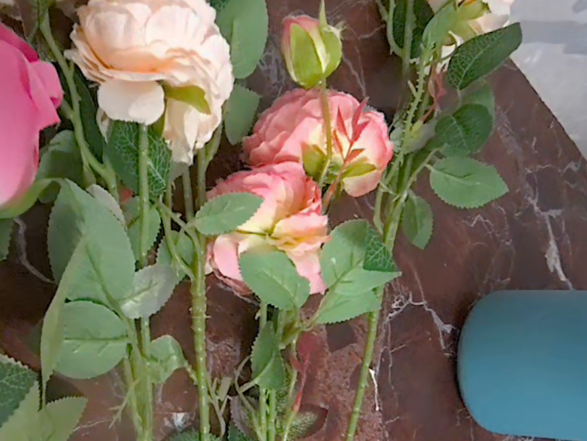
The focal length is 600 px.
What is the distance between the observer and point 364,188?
0.355m

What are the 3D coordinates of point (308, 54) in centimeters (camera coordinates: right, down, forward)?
(0.3, -7.2, 31.1)

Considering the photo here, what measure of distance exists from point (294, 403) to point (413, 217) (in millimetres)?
127

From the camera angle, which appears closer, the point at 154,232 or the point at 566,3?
the point at 154,232

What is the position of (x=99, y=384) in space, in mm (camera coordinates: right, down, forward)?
(-93, 74, 270)

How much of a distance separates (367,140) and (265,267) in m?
0.077

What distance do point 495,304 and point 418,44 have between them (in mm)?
176

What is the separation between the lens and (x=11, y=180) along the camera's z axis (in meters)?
0.181

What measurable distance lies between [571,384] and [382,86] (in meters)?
0.215

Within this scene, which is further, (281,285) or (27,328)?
(281,285)

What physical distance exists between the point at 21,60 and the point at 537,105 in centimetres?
49.5

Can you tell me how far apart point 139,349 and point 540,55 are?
0.453m

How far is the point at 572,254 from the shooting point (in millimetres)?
607

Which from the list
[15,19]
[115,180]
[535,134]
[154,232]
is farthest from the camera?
[535,134]

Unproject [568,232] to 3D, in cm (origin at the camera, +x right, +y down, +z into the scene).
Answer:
(23.2, 1.7, 60.4)

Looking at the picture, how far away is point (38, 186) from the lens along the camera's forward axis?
0.191 metres

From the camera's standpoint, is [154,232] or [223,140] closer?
[154,232]

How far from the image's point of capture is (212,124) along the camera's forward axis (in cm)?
28.4

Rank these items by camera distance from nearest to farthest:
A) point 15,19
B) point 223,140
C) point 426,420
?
point 15,19, point 223,140, point 426,420

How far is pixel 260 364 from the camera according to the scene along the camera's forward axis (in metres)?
0.311

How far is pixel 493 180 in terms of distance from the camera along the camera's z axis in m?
0.392

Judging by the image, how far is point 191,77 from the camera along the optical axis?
0.253 meters

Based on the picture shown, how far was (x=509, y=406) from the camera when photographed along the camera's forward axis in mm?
441
